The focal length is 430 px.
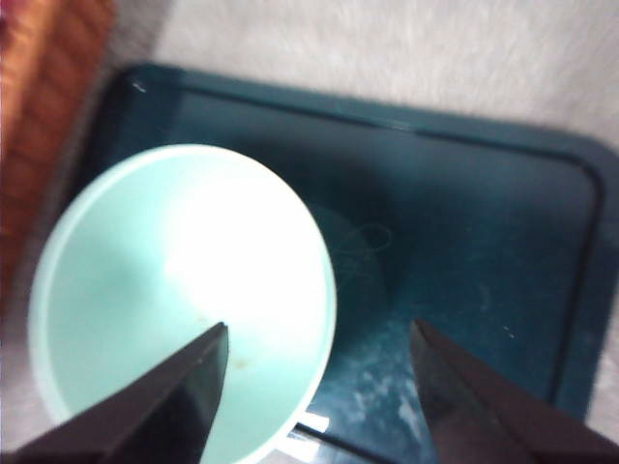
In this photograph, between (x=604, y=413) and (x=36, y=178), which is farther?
(x=36, y=178)

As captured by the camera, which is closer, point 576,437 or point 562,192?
point 576,437

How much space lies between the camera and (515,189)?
187mm

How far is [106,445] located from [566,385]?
0.167m

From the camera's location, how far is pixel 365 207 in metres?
0.203

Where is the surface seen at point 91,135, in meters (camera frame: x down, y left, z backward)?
(-0.054, 0.129, -0.251)

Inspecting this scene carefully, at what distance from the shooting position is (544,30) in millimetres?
197

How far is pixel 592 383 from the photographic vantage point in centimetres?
16.8

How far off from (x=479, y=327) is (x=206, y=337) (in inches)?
4.72

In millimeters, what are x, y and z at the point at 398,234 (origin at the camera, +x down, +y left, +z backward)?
(2, -37, -197)

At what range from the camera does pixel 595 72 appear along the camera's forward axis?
0.189 meters

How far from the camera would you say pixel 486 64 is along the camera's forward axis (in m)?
0.201

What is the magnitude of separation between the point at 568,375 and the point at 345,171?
0.410 ft

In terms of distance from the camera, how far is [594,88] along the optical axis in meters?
0.188

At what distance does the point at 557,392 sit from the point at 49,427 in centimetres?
24.9

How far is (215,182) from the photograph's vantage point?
0.604 ft

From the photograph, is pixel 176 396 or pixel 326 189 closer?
pixel 176 396

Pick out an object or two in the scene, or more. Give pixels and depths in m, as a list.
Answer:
- tray [465,242]: 0.189 m
